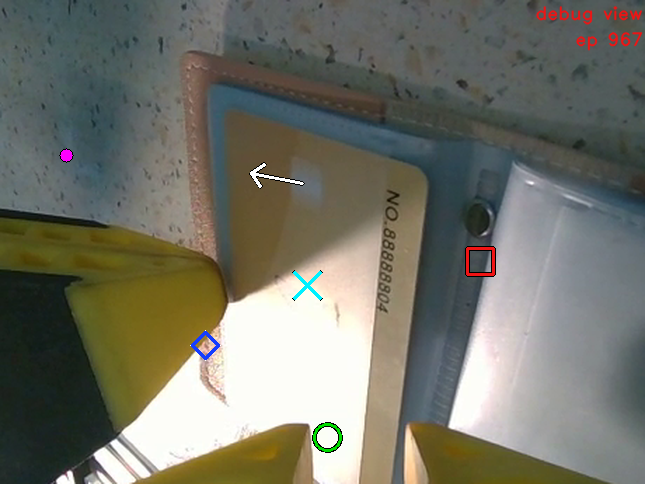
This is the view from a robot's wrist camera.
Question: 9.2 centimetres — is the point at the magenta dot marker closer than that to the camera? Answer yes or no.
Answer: no

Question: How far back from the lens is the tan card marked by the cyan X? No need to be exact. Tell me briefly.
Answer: 12 centimetres from the camera.

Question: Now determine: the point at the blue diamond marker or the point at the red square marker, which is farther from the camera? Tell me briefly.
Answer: Farther: the point at the blue diamond marker

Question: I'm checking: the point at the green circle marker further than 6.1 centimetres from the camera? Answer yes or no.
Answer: yes

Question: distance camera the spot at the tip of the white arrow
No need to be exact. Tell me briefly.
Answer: Estimated at 12 centimetres.

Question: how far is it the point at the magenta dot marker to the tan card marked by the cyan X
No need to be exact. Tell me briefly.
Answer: Roughly 13 centimetres.

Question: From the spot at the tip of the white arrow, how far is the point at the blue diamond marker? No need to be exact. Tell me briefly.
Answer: 8 centimetres

